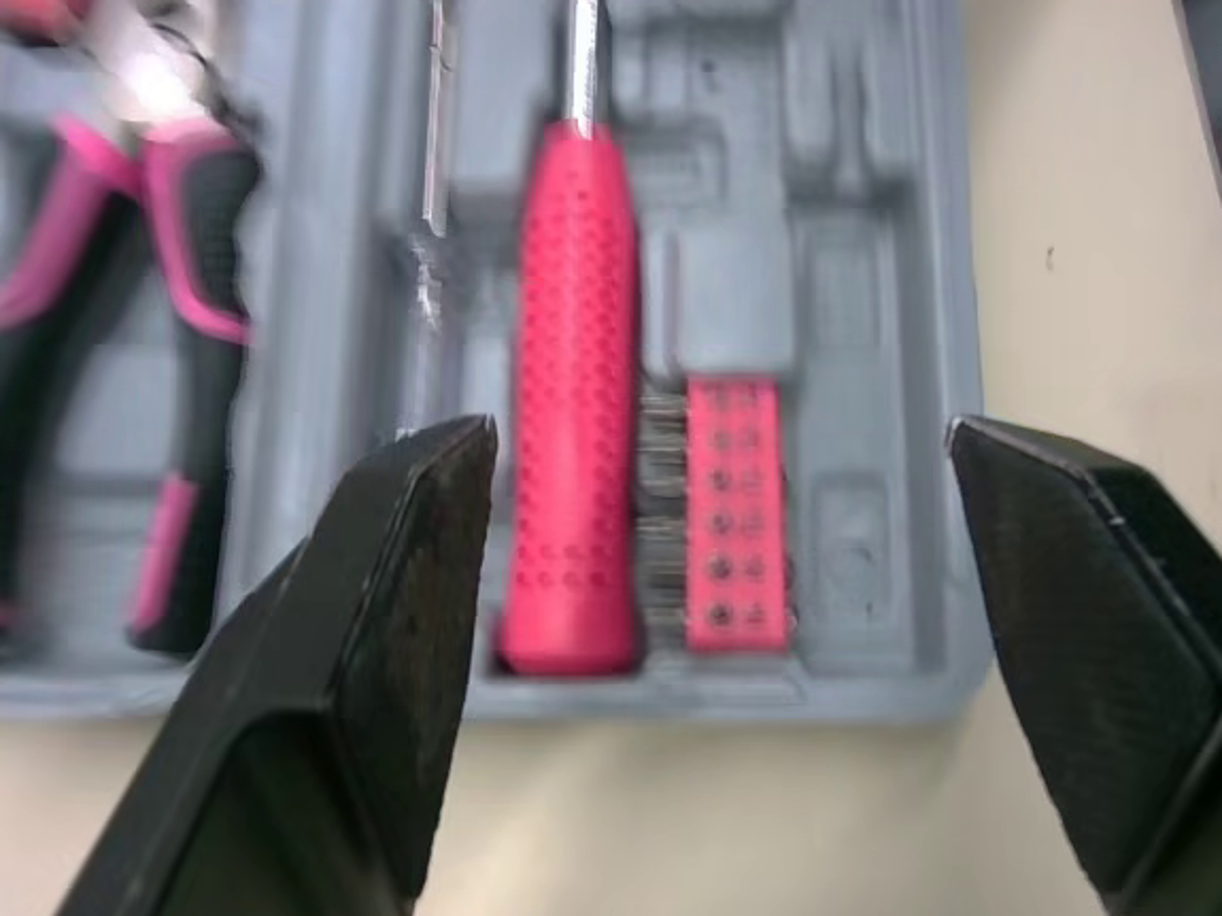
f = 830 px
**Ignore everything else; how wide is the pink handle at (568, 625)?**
2.0 centimeters

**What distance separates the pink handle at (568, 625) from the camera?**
13.8 centimeters

